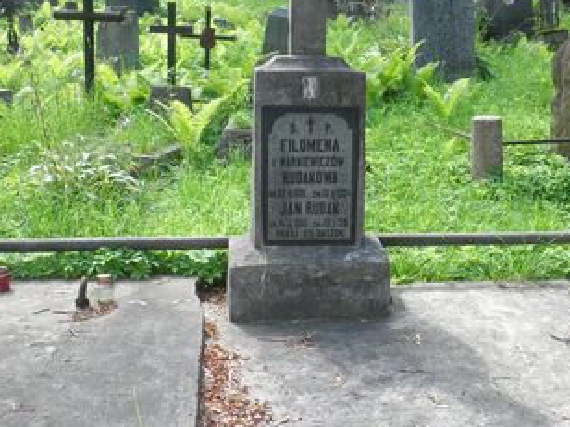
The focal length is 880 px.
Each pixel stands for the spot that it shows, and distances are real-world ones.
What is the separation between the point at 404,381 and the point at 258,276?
1.15 metres

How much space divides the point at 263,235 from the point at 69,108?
5.09 metres

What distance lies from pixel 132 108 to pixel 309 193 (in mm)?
5248

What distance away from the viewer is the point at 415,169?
27.2 feet

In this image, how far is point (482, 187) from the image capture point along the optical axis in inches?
303

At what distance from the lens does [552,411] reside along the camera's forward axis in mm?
3911

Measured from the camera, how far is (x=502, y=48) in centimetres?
1479

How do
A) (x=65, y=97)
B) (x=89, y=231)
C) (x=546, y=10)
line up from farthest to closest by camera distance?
1. (x=546, y=10)
2. (x=65, y=97)
3. (x=89, y=231)

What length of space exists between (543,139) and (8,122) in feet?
17.7

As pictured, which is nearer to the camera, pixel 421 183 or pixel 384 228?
pixel 384 228

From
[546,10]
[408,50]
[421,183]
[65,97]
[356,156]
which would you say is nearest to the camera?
[356,156]

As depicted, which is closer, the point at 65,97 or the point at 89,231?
the point at 89,231

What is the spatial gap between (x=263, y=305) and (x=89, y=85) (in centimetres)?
605

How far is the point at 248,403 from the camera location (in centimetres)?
403

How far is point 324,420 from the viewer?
152 inches

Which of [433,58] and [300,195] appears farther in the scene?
[433,58]

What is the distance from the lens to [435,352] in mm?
4541

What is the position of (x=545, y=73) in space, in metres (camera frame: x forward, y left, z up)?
(12.99, -3.88, 2.10)

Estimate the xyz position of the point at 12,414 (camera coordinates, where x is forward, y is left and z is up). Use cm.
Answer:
(377, 115, -85)

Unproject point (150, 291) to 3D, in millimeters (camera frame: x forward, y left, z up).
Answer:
(5315, 803, -467)

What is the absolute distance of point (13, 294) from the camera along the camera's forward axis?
5.27 m

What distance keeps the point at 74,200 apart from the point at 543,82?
25.7ft

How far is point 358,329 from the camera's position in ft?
15.9
